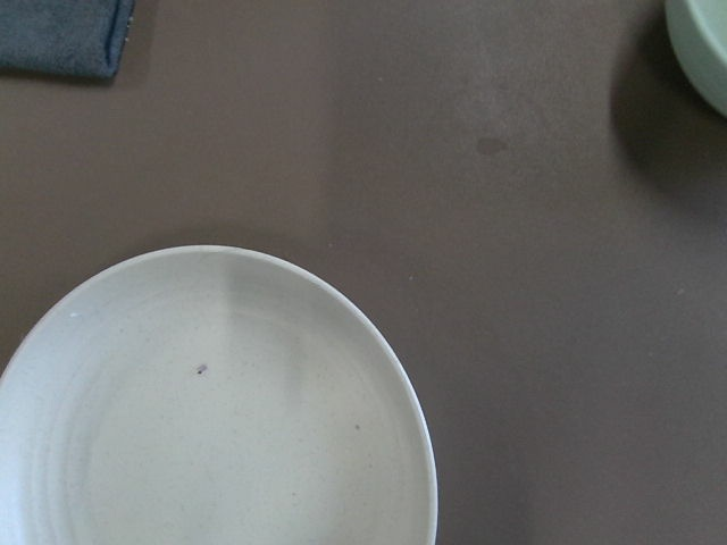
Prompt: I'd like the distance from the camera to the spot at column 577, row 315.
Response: Approximately 21.9 cm.

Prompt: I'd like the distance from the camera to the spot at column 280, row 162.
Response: Approximately 24.7 cm.

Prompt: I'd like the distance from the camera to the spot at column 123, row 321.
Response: Approximately 22.4 cm.

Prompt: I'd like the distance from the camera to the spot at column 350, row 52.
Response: Approximately 24.9 cm.

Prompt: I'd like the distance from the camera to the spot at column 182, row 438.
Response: Approximately 23.1 cm.

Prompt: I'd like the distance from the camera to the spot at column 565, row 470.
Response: Approximately 21.2 cm.

